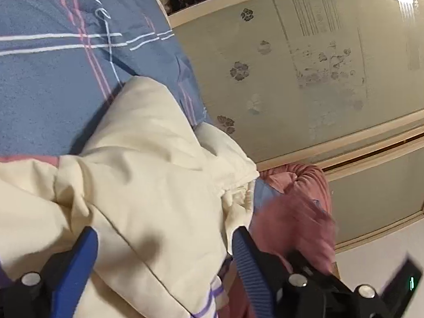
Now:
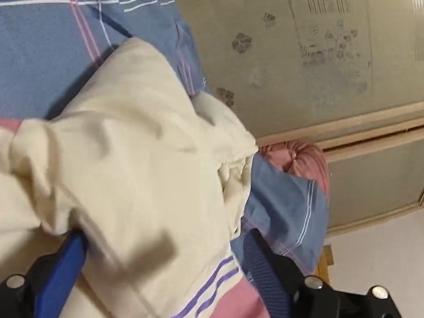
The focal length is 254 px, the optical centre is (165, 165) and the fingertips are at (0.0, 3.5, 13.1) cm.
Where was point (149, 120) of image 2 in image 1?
[159, 148]
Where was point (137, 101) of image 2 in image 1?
[147, 133]
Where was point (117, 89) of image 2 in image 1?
[129, 125]
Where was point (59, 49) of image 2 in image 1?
[78, 91]
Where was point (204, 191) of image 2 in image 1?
[210, 213]
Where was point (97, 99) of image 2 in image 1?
[113, 135]
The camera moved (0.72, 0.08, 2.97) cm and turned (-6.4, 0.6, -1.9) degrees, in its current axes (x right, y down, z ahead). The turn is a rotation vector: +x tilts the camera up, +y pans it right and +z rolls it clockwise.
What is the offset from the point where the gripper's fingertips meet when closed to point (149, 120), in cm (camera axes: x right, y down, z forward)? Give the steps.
Same point in image 1: (159, 148)
Lens distortion: too large to triangulate
Depth ≈ 16.5 cm
Right of the camera = (x − centre x) × depth / focal length = (149 − 165) × 16.5 / 254 = -1.0 cm
Down from the camera = (y − centre y) × depth / focal length = (120 − 165) × 16.5 / 254 = -2.9 cm
Offset = (right, down, depth) − fingertips = (-1.0, -2.9, 16.5) − (0.0, 3.5, 13.1) = (-1.0, -6.4, 3.4) cm
Between the fingers? no
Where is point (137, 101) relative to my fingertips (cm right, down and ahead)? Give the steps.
Same point in image 1: (147, 133)
Lens distortion: too large to triangulate
Depth ≈ 16.9 cm
Right of the camera = (x − centre x) × depth / focal length = (137 − 165) × 16.9 / 254 = -1.9 cm
Down from the camera = (y − centre y) × depth / focal length = (101 − 165) × 16.9 / 254 = -4.3 cm
Offset = (right, down, depth) − fingertips = (-1.9, -4.3, 16.9) − (0.0, 3.5, 13.1) = (-1.9, -7.8, 3.8) cm
Between the fingers? no
